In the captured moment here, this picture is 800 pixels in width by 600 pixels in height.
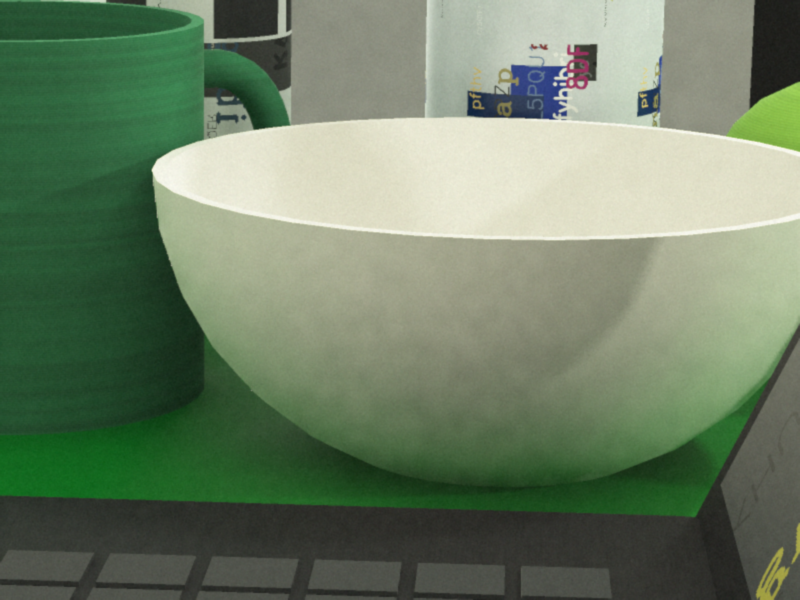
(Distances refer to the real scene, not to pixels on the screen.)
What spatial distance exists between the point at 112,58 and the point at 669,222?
0.493 feet

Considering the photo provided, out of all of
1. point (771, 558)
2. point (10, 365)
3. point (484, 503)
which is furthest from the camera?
point (10, 365)

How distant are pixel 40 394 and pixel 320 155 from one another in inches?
3.93

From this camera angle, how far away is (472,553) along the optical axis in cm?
46.0

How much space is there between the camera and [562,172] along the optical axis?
0.635 m

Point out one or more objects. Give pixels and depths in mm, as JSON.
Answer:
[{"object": "bowl", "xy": [490, 312], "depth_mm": 489}]

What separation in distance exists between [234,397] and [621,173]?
115 millimetres

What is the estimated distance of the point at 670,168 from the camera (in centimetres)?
62.2

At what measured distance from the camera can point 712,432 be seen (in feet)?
1.928

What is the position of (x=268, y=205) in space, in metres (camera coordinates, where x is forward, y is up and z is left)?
(0.611, 0.024, 0.033)

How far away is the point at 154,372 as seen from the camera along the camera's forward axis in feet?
1.935

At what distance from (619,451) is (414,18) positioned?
10.033 feet

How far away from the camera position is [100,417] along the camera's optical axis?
0.581 metres

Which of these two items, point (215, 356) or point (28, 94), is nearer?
point (28, 94)

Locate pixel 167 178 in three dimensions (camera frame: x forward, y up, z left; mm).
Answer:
(544, 27, 52)

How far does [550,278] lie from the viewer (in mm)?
486

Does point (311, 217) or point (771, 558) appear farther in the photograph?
point (311, 217)

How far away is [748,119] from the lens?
643mm
